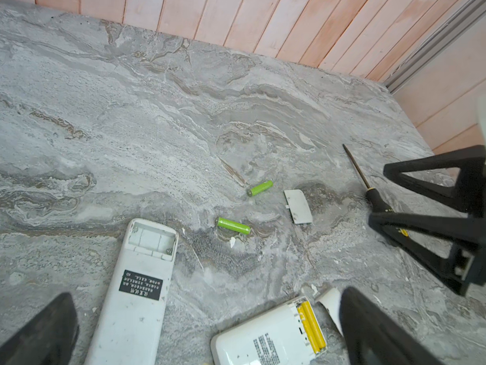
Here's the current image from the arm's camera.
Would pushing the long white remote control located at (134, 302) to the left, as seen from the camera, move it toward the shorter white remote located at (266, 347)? no
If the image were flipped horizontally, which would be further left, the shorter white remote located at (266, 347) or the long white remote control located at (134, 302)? the shorter white remote
